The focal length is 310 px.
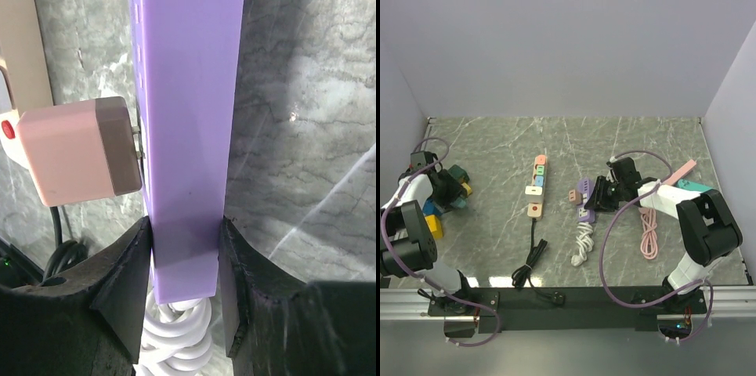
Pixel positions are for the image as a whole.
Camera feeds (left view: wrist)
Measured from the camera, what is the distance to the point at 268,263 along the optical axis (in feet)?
0.29

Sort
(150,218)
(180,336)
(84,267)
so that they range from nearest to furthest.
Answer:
(84,267)
(150,218)
(180,336)

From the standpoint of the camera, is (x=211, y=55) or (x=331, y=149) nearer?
(x=211, y=55)

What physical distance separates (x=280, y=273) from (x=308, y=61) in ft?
0.27

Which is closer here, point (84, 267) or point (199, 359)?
point (84, 267)

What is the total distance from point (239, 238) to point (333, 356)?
0.08 metres

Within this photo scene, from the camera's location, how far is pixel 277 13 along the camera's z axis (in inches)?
4.51

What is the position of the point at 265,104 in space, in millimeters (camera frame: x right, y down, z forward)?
(34, -36, 132)

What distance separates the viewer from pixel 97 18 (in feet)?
0.57

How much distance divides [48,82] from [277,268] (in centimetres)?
21.9

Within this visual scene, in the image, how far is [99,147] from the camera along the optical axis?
0.13 m

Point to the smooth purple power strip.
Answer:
(186, 117)

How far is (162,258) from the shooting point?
0.14m

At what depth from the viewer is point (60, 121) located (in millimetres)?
122

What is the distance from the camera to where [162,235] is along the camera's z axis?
0.438 feet

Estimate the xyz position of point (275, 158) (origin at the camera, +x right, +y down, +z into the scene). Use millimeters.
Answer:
(40, -14, 141)

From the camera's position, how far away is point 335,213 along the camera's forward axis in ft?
0.44

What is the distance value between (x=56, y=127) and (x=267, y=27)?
92 millimetres
